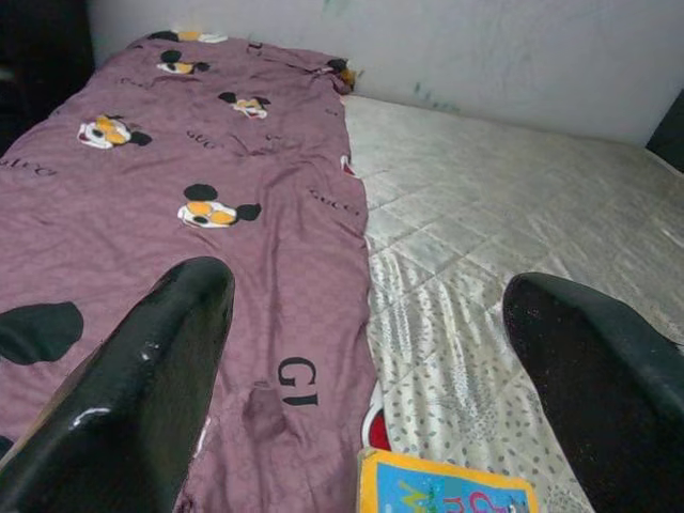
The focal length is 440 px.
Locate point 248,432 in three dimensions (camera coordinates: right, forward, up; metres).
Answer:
(-0.079, 0.345, -0.139)

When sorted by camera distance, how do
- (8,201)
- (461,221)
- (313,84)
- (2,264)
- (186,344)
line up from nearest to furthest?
(186,344) < (2,264) < (8,201) < (461,221) < (313,84)

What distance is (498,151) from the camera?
3.921 feet

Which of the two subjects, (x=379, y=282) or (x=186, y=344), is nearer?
(x=186, y=344)

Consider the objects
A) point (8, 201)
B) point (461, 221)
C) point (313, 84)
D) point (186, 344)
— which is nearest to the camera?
point (186, 344)

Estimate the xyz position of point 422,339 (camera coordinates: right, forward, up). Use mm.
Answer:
(99, 575, -109)

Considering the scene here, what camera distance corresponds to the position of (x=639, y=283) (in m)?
0.799

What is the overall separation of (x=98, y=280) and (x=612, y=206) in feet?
3.585

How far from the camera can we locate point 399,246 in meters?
0.733

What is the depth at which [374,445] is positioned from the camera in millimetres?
427

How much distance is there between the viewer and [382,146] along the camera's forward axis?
104.8 cm

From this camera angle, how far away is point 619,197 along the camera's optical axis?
1.110 m

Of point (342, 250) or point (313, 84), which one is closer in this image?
point (342, 250)

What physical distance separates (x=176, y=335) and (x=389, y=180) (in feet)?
2.865

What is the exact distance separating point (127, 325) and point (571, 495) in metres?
0.514

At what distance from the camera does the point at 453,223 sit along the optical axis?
32.60 inches

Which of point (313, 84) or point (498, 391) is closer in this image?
point (498, 391)

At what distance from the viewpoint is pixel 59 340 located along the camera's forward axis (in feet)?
1.431

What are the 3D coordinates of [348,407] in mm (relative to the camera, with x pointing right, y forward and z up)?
(1, 444, -154)

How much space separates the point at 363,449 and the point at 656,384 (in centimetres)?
39.5

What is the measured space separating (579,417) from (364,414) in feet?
1.296

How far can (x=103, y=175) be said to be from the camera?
69.3cm

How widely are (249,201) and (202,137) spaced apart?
230mm
